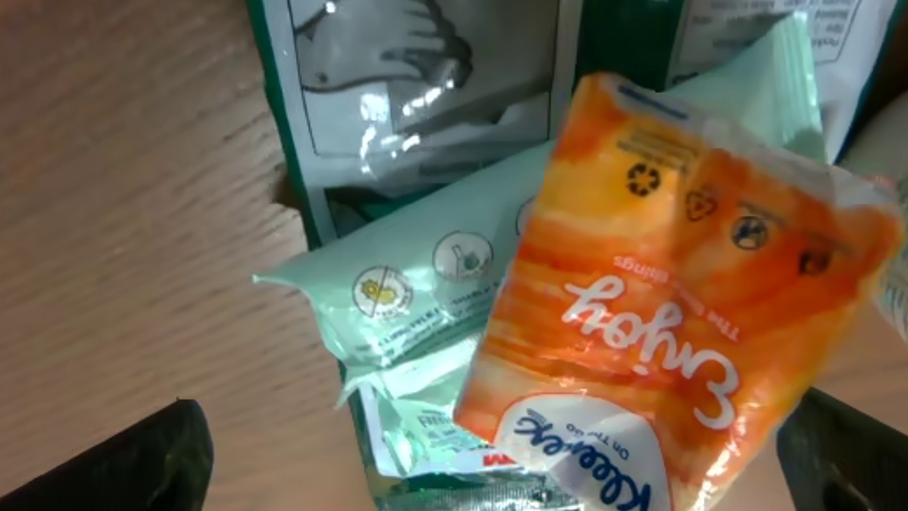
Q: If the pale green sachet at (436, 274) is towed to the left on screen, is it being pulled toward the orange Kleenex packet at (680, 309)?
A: No.
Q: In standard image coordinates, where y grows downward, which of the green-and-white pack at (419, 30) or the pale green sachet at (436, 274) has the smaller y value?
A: The green-and-white pack.
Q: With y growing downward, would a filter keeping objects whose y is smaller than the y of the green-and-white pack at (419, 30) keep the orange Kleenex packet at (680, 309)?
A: No.
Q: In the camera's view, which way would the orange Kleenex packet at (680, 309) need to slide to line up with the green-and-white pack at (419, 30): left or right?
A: Left.
